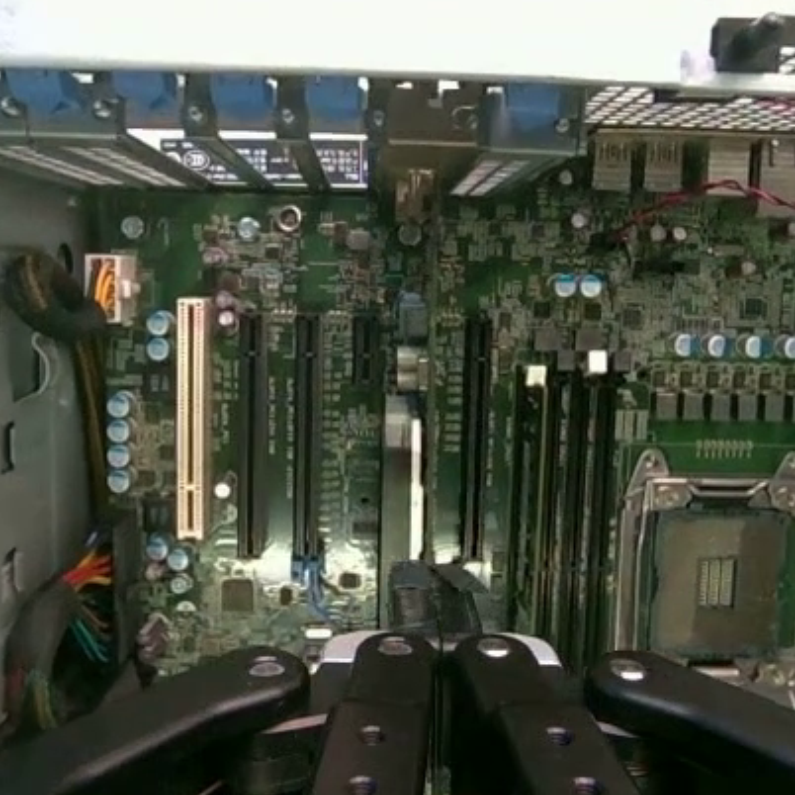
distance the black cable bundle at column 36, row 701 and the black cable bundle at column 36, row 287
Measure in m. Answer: 0.119
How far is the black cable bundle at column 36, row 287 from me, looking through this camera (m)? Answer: 0.218
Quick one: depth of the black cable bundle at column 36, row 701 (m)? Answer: 0.222
